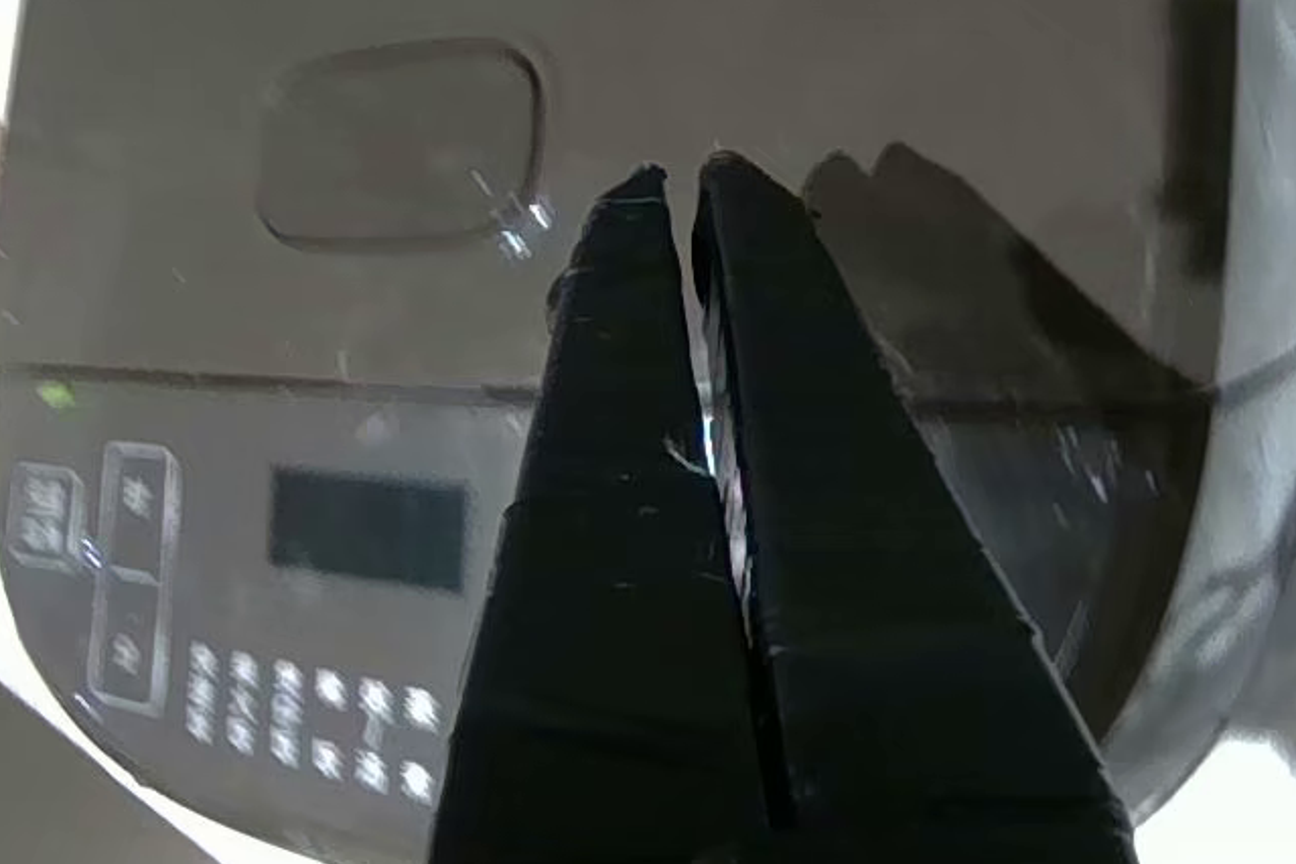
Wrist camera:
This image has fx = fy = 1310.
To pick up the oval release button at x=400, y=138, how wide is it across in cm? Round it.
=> About 3 cm
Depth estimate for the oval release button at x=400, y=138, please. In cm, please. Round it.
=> About 21 cm
